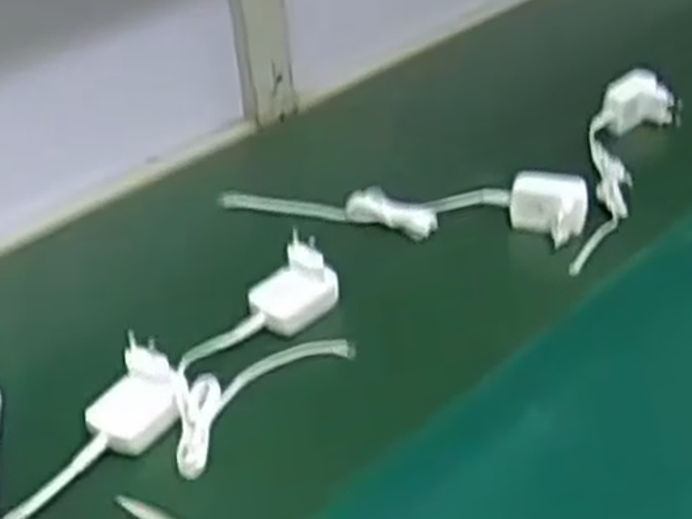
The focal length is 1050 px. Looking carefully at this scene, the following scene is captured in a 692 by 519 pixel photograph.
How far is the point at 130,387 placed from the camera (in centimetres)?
69.8

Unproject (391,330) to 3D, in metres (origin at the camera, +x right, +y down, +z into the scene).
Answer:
(0.033, 0.052, 0.764)

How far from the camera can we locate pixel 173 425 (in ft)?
2.28

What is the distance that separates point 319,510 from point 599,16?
105.9 cm

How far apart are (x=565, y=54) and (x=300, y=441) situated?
1.01m

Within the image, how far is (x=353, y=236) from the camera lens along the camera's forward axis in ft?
2.90

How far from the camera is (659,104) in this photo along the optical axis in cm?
99.4

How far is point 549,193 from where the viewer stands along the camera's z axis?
2.754ft

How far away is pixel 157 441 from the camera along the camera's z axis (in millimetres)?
691

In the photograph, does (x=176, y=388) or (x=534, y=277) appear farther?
(x=534, y=277)

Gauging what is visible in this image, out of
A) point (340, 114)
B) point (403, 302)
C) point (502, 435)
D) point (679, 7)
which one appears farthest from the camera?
point (679, 7)

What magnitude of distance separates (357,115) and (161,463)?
0.45 metres

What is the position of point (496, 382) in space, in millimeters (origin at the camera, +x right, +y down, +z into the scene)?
(100, 82, 701)

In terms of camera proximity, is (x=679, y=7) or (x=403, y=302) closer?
(x=403, y=302)

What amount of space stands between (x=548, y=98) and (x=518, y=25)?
12.7 centimetres

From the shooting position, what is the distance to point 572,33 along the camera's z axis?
154.3 cm

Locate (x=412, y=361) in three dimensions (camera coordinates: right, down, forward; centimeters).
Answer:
(4.6, 7.1, 73.3)

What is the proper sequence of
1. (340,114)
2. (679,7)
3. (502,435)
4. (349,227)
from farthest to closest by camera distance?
1. (679,7)
2. (340,114)
3. (349,227)
4. (502,435)

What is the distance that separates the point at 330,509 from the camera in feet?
2.22

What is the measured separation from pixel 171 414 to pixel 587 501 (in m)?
0.27

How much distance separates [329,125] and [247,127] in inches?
3.39

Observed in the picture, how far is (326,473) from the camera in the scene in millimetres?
692

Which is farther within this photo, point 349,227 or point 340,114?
point 340,114
